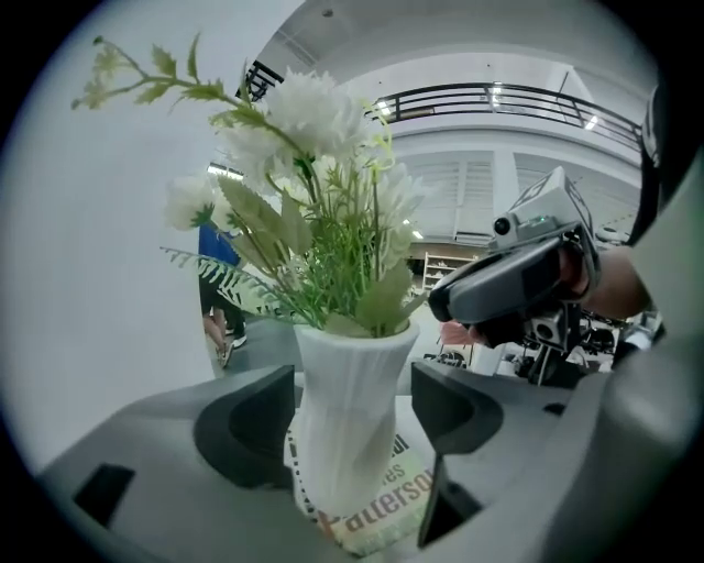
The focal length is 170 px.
Tell me how far into the scene the vase sits, measured from the camera. 8.8 cm
camera to the spot at pixel (220,308) distance pls 148.1 cm
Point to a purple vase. Not found
